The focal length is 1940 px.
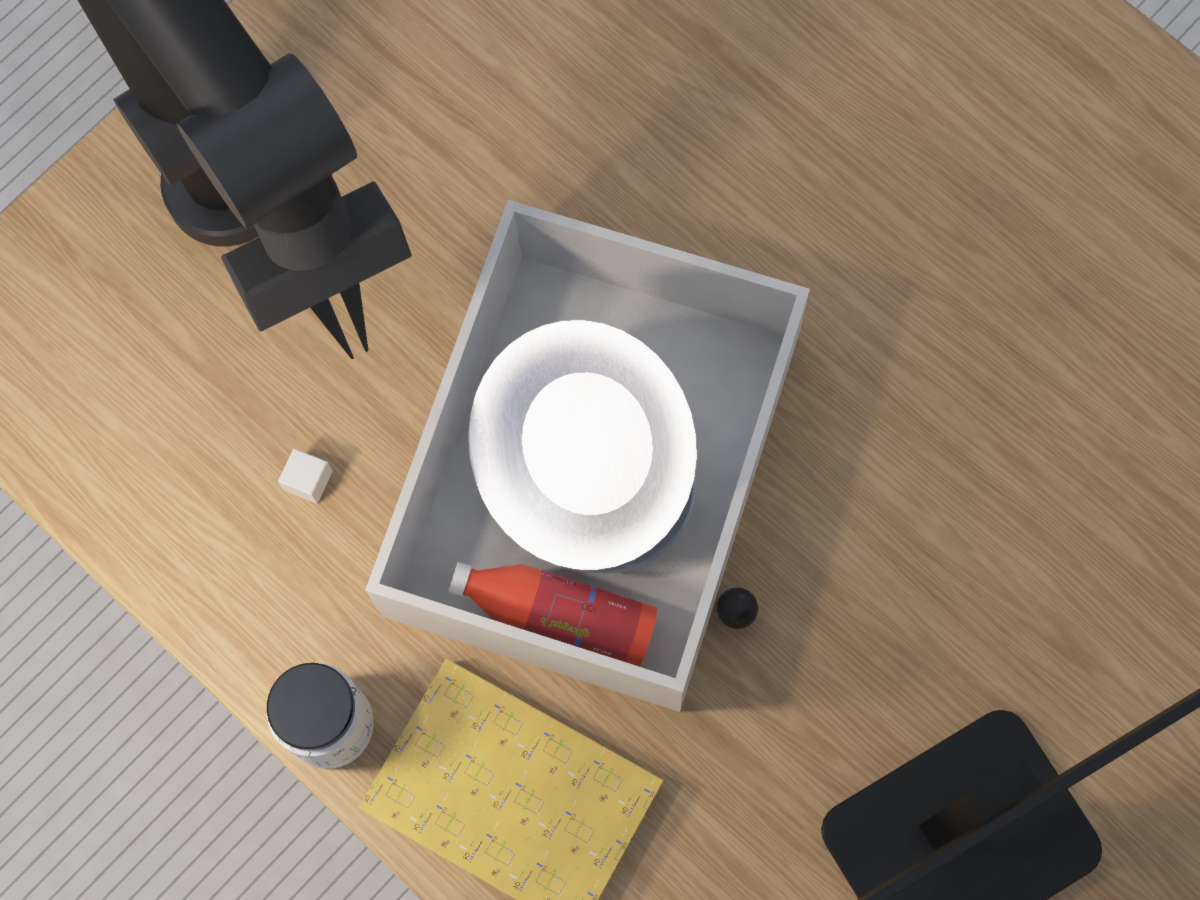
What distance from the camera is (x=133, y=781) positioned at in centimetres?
270.5

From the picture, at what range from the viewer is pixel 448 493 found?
1.90 meters

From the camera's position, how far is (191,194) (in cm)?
193.2

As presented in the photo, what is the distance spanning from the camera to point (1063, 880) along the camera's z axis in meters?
1.78

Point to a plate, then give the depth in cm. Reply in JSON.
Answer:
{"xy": [582, 445], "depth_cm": 180.3}

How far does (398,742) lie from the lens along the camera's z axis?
71.19 inches

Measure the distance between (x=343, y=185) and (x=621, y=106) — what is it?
0.979ft

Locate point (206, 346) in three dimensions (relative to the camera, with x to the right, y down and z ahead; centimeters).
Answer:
(-39.5, -10.4, 194.8)

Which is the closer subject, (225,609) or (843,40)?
(225,609)

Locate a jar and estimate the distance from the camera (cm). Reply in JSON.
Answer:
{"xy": [319, 715], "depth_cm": 172.2}

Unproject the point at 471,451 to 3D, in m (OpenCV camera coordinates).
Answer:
(-0.121, 0.001, 1.835)

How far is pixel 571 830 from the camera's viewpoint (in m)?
1.78

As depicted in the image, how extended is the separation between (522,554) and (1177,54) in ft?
2.81

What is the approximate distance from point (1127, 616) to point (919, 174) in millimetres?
493

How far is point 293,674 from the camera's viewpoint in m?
1.73

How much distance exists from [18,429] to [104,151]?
30.7 centimetres

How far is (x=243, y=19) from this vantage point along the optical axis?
2.05 m

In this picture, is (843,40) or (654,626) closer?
(654,626)
